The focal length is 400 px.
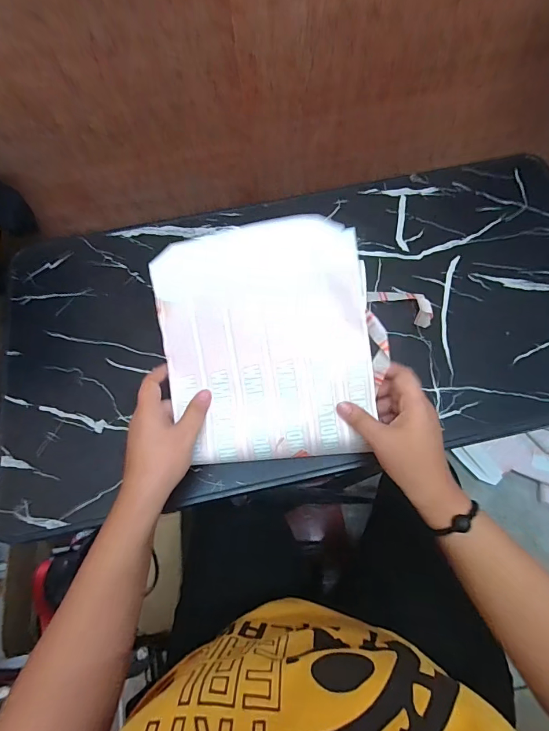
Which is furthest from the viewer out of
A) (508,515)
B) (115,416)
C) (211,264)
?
(508,515)

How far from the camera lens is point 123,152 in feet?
1.96

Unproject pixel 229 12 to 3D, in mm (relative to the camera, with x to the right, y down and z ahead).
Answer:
(-53, -414, 470)

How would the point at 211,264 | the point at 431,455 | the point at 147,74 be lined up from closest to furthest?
the point at 431,455 → the point at 211,264 → the point at 147,74

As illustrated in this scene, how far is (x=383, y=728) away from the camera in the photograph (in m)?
0.22

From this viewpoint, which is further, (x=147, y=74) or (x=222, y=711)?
(x=147, y=74)

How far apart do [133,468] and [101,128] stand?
0.48 m

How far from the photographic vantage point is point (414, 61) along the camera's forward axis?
550mm

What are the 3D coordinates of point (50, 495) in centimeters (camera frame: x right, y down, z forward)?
(-23.7, 13.8, 42.6)

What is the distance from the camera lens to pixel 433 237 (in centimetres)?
54.6

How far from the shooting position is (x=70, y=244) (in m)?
0.56

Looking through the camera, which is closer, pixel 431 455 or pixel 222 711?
pixel 222 711

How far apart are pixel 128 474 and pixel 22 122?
50.2cm

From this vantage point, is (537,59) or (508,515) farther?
(508,515)

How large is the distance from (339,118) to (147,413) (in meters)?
0.52

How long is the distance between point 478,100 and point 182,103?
17.66 inches

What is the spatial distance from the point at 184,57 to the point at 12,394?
463mm

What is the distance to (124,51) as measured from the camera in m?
0.49

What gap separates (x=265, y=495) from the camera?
1.922 ft

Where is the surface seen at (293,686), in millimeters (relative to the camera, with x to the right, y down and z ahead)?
(12, 197, 246)

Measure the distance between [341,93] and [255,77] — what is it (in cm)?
12.8

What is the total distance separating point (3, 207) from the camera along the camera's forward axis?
0.55 m

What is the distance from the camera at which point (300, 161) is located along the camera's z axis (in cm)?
65.6
